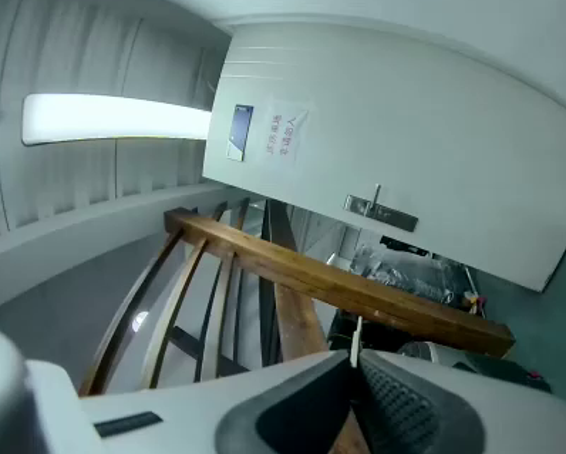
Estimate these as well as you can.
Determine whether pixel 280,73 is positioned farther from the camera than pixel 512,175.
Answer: yes
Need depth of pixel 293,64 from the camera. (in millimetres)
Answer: Close to 980 millimeters.
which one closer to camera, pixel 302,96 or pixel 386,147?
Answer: Pixel 386,147 is closer.
